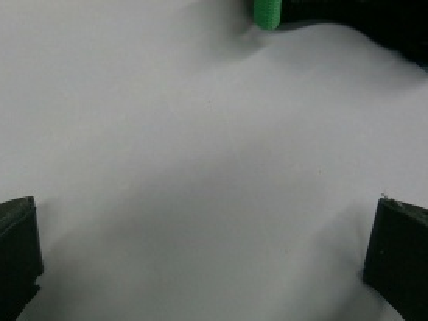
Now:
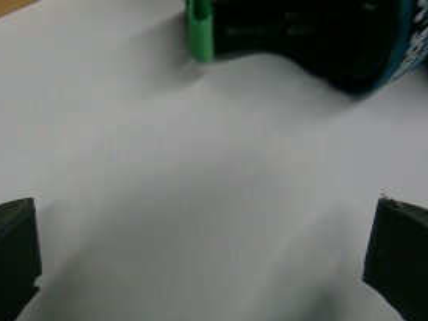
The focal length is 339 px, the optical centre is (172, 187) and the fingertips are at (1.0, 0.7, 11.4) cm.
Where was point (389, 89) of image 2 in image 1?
out of view
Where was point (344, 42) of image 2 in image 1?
[424, 9]
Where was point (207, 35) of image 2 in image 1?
out of view
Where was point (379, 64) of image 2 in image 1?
out of view
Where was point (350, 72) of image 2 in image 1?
out of view
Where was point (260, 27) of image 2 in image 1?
out of view
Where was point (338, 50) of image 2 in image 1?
[415, 18]
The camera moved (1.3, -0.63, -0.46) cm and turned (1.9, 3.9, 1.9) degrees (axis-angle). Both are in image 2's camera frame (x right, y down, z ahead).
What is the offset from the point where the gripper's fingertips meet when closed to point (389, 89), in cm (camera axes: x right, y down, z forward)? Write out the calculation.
In image 1: out of view, so can't triangulate
Depth ≈ 15.4 cm
Right of the camera ≈ 10.0 cm
Down from the camera ≈ -4.5 cm
From the fingertips = (right, down, depth) − fingertips = (10.0, -4.5, 15.4) − (1.0, 0.7, 11.4) = (9.0, -5.2, 4.0) cm
Between the fingers? no
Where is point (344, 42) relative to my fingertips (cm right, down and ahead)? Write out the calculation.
In image 1: (424, 9)
Lens distortion: small
Corrected for the turn = (424, 9) rotated by (-1.9, -3.9, -1.9) degrees = (381, 23)
Parallax in x = 381 − 344 = 37 px
Pixels from centre = 381 − 172 = 209 px
Depth = (focal length × move right − pixels from centre × move ahead) / parallax = (339 × 1.3 − 209 × (-0.46)) / 37 = (440.7 − (-96.14)) / 37 = 536.84 / 37 = 14.5 cm
Right of the camera = (x − centre x) × depth / focal length = (344 − 172) × 14.5 / 339 = 7.4 cm
Down from the camera = (y − centre y) × depth / focal length = (42 − 187) × 14.5 / 339 = -6.2 cm
From the fingertips = (right, down, depth) − fingertips = (7.4, -6.2, 14.5) − (1.0, 0.7, 11.4) = (6.4, -6.9, 3.1) cm
Between the fingers? no
